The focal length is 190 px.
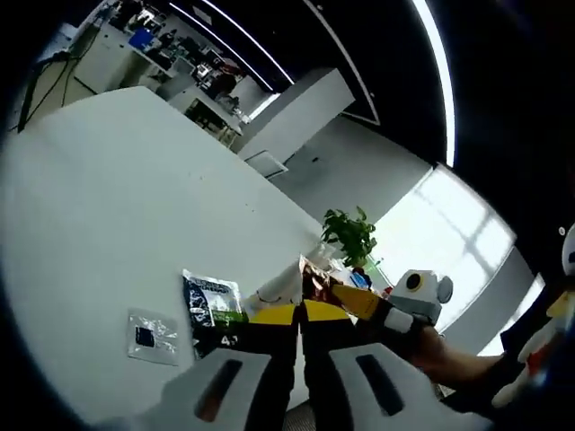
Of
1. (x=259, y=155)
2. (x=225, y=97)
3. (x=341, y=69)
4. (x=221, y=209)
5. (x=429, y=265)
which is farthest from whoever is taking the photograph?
(x=225, y=97)

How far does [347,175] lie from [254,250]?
2875mm

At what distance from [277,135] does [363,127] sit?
70.97 inches

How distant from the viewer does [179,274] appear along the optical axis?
0.247 metres

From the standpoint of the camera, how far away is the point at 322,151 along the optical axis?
357.0 cm

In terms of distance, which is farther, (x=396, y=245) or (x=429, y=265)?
(x=396, y=245)

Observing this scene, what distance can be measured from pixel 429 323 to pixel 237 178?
0.828 meters

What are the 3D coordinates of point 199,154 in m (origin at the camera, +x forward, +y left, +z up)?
(0.636, 0.351, 0.229)

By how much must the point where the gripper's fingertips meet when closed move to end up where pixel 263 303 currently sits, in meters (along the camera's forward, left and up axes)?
(0.194, 0.048, -0.112)

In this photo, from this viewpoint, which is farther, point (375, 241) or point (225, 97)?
point (225, 97)

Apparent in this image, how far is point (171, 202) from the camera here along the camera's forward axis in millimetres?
344

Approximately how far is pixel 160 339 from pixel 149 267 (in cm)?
10.7

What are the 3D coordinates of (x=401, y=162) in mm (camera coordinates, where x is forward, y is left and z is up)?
(2601, -1767, 837)

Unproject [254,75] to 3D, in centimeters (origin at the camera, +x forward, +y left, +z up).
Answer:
(428.5, 104.3, 397.9)

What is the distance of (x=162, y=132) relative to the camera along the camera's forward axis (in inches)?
19.35

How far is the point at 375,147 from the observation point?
2.973 metres

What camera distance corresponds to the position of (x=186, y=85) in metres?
1.352

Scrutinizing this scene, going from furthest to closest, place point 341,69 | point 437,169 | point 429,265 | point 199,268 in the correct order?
point 341,69, point 437,169, point 429,265, point 199,268

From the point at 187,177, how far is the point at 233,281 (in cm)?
31.8

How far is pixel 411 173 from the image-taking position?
8.010 feet

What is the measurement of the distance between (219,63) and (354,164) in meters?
4.188

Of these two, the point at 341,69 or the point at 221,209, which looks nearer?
the point at 221,209

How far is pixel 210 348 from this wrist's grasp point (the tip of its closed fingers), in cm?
17.8

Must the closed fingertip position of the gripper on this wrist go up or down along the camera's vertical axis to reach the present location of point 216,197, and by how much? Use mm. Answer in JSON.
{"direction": "up", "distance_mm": 101}

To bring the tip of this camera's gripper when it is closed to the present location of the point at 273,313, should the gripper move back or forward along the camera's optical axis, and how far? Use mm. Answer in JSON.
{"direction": "back", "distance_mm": 34}

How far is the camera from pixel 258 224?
64.3cm

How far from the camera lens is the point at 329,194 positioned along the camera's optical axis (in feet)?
10.212
